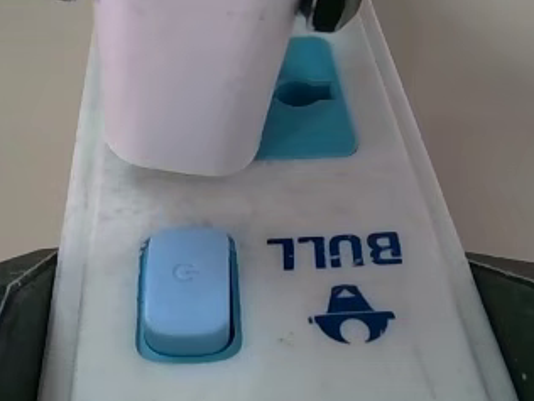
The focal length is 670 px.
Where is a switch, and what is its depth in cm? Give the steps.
Location: (188, 276)
Opposite edges: (141, 293), (234, 293)
Size in the image = 234 − 141 = 93 px
Real size ≈ 1.1 cm
Depth = focal length × real size / size in the image = 670 × 1.1 / 93 = 7.9 cm
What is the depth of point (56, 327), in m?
0.083
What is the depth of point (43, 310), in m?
0.085
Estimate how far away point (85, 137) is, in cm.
10.9
